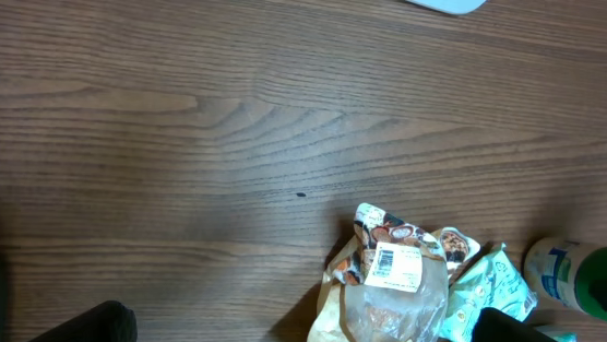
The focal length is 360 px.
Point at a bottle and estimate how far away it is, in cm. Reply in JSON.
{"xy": [592, 276], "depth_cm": 30.8}
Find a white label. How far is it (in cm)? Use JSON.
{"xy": [395, 268], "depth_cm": 29.1}
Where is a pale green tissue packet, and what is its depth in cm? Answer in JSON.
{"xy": [490, 287], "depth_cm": 35.0}
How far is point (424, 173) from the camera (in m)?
0.351
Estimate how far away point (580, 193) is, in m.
0.394
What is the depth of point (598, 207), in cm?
40.1
